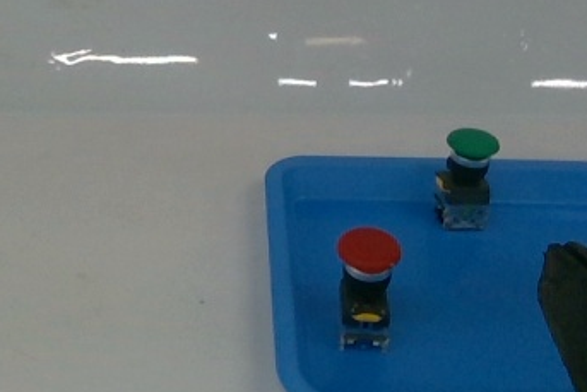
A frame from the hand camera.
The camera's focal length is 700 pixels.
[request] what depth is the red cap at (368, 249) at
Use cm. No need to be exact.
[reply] ~41 centimeters
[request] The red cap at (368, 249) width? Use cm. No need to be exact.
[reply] ~4 centimeters
